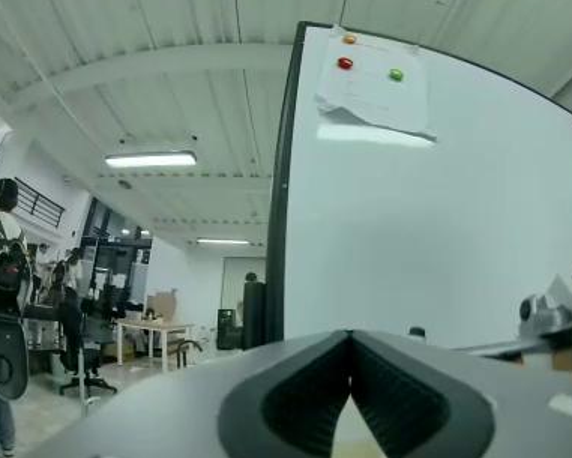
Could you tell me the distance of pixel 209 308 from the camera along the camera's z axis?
12.464ft

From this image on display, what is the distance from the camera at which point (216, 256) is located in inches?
160.96

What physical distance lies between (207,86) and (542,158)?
213.4 cm

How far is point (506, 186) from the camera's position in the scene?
0.252 m

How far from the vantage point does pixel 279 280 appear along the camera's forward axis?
9.40 inches

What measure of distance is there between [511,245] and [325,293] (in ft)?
0.934

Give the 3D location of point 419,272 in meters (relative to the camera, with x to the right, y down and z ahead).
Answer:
(0.153, 0.053, 0.230)

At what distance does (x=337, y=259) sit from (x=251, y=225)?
3.656 m

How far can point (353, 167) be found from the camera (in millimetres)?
277

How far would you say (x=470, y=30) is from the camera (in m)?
0.870

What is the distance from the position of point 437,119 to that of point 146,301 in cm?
472.5

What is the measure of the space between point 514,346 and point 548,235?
33.4cm

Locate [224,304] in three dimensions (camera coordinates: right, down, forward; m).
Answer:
(-1.026, 1.204, 3.701)

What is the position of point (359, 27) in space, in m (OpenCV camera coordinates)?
(0.388, -1.315, 1.120)

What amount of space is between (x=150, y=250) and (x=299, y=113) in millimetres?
4695

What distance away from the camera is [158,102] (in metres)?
1.885

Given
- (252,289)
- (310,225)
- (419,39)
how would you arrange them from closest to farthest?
(252,289) < (310,225) < (419,39)

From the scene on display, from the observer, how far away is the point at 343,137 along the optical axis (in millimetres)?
293

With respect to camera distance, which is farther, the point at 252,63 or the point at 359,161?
the point at 252,63

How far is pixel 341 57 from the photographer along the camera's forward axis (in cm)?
34.2

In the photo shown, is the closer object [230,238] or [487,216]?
[487,216]

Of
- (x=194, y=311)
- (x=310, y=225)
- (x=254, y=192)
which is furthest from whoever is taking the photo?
(x=194, y=311)

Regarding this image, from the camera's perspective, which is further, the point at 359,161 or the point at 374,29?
the point at 374,29
